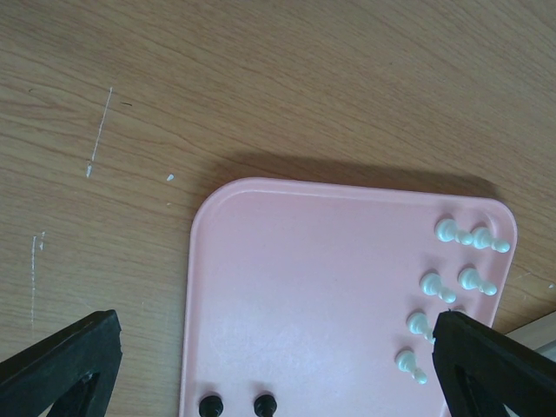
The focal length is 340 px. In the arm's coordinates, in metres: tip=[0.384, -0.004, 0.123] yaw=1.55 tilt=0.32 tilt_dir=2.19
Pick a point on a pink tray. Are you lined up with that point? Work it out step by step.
Pink tray: pixel (307, 269)
Spot straight below the gripper: (229, 227)
Offset right in the image ≈ 0.048 m
Offset up in the image ≈ -0.032 m
Image right, in the arm's axes = (cos(yaw), sin(yaw)) = (cos(1.55), sin(1.55)) = (0.021, 1.000)
Image up, in the arm's axes = (-sin(yaw), cos(yaw)) = (-1.000, 0.021)
Move = offset right * image right + offset up * image up = 0.048 * (0.021, 1.000) + (-0.032) * (-1.000, 0.021) = (0.033, 0.047) m
Goal = tip + move = (0.384, -0.004) + (0.033, 0.047) = (0.417, 0.043) m
Length of the move = sqrt(0.033^2 + 0.047^2) = 0.057 m
Lined up (within 0.02 m)? 0.057 >= 0.02, so no
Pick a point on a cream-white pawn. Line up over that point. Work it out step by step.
Cream-white pawn: pixel (406, 362)
Spot straight below the gripper: (229, 227)
Offset right in the image ≈ 0.123 m
Offset up in the image ≈ -0.111 m
Image right, in the arm's axes = (cos(yaw), sin(yaw)) = (cos(1.55), sin(1.55)) = (0.021, 1.000)
Image up, in the arm's axes = (-sin(yaw), cos(yaw)) = (-1.000, 0.021)
Move = offset right * image right + offset up * image up = 0.123 * (0.021, 1.000) + (-0.111) * (-1.000, 0.021) = (0.114, 0.121) m
Goal = tip + move = (0.384, -0.004) + (0.114, 0.121) = (0.498, 0.117) m
Length of the move = sqrt(0.114^2 + 0.121^2) = 0.166 m
Lined up before the move (within 0.02 m)? 0.166 >= 0.02, so no
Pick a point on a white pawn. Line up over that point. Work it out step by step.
White pawn: pixel (431, 282)
Spot straight below the gripper: (229, 227)
Offset right in the image ≈ 0.137 m
Offset up in the image ≈ -0.050 m
Image right, in the arm's axes = (cos(yaw), sin(yaw)) = (cos(1.55), sin(1.55)) = (0.021, 1.000)
Image up, in the arm's axes = (-sin(yaw), cos(yaw)) = (-1.000, 0.021)
Move = offset right * image right + offset up * image up = 0.137 * (0.021, 1.000) + (-0.050) * (-1.000, 0.021) = (0.053, 0.136) m
Goal = tip + move = (0.384, -0.004) + (0.053, 0.136) = (0.437, 0.132) m
Length of the move = sqrt(0.053^2 + 0.136^2) = 0.146 m
Lined up before the move (within 0.02 m)? 0.146 >= 0.02, so no
